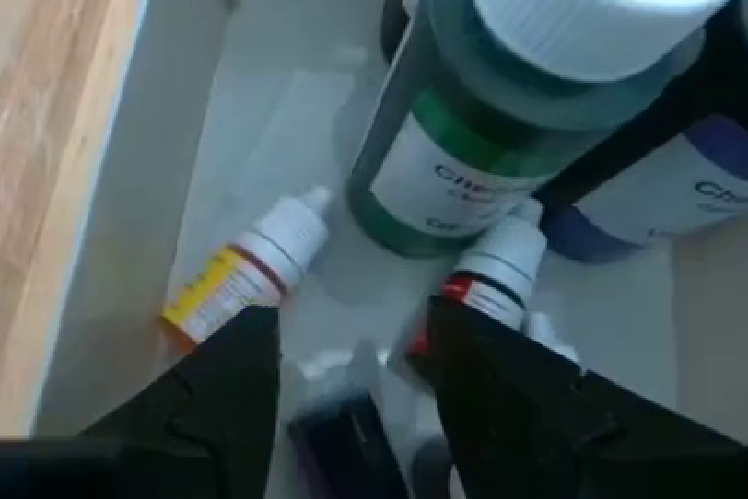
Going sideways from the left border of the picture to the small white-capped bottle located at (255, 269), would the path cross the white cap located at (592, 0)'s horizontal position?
no
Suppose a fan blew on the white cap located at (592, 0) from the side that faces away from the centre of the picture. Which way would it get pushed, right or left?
left
